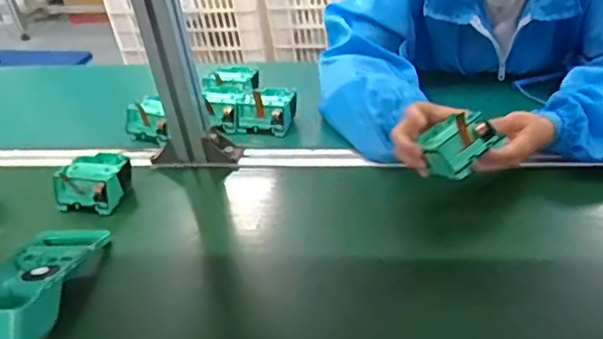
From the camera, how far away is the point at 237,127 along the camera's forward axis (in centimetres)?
82.8

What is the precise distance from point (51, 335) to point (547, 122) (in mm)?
585

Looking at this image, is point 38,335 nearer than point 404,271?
Yes

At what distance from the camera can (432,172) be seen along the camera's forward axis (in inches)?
23.61

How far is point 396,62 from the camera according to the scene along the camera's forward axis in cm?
81.3

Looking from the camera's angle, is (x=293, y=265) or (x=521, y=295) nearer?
(x=521, y=295)

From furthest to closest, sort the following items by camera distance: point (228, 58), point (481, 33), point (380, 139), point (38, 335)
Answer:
point (228, 58) > point (481, 33) > point (380, 139) > point (38, 335)

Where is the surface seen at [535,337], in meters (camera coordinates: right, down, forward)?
(0.247, 0.177, 0.556)

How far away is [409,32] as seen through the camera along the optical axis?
32.94 inches

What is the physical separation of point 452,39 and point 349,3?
0.539ft

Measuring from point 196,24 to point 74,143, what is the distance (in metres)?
0.494

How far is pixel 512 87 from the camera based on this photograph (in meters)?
0.841

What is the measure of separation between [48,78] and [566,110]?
1407 millimetres

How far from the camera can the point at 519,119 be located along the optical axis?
2.088 feet

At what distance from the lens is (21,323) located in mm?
522

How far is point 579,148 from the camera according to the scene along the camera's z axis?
63.4cm

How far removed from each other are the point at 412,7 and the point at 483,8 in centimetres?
10.6

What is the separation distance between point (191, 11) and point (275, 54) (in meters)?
0.248

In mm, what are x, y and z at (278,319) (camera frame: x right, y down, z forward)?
(-26, 182, 679)

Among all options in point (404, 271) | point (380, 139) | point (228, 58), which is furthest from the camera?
point (228, 58)

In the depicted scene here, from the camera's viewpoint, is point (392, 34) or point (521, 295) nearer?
point (521, 295)

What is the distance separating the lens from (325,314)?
0.668m

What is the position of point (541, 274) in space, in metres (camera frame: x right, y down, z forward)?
(0.247, 0.108, 0.545)
